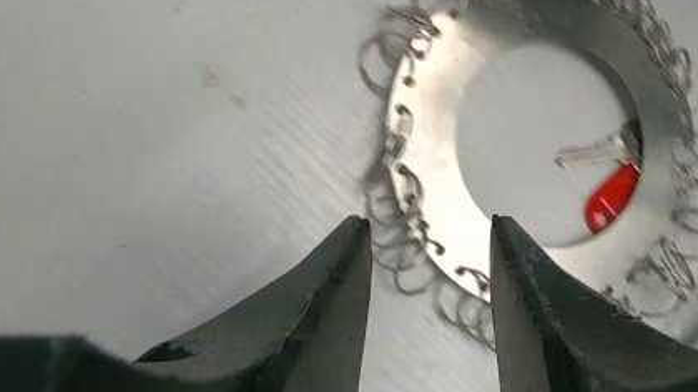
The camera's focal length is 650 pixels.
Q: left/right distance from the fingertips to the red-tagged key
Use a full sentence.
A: Measured left/right from the fingertips, the red-tagged key sits 7.4 cm right.
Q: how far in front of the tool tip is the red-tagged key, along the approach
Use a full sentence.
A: Looking down the gripper's axis, the fingertips are behind the red-tagged key by 7.9 cm.
